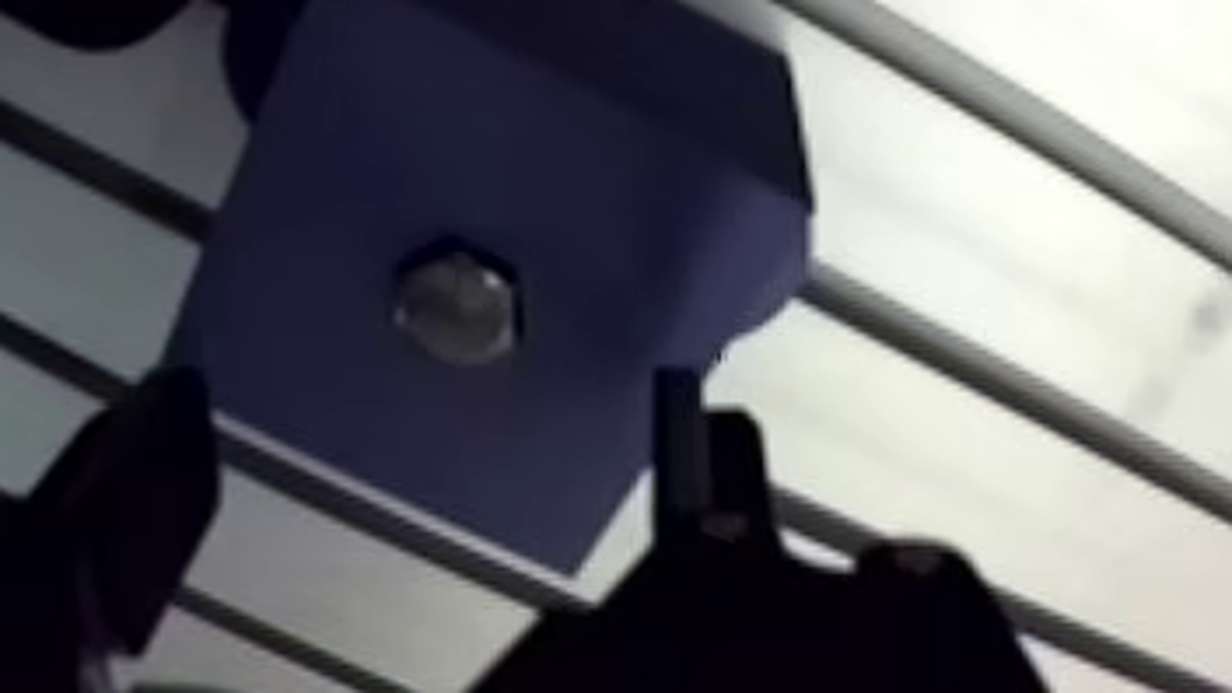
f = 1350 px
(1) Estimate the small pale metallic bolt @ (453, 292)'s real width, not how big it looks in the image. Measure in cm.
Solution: 1.8
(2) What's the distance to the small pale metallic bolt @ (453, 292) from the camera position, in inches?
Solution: 7.4
